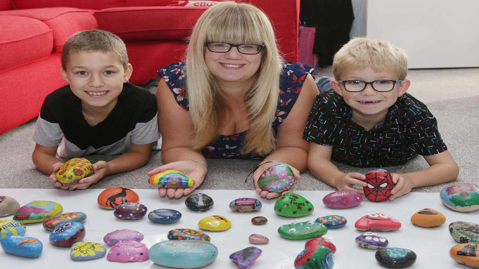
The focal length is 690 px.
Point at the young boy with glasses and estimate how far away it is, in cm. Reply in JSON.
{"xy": [374, 121], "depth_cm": 137.7}
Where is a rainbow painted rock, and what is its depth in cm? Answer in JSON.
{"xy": [37, 211], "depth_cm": 117.4}
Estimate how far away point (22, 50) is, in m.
1.721
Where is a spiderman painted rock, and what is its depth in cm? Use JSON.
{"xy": [378, 185], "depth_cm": 123.7}
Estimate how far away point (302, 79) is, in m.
1.440
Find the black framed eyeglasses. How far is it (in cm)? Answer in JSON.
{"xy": [373, 84], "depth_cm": 129.6}
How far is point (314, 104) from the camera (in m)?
1.412
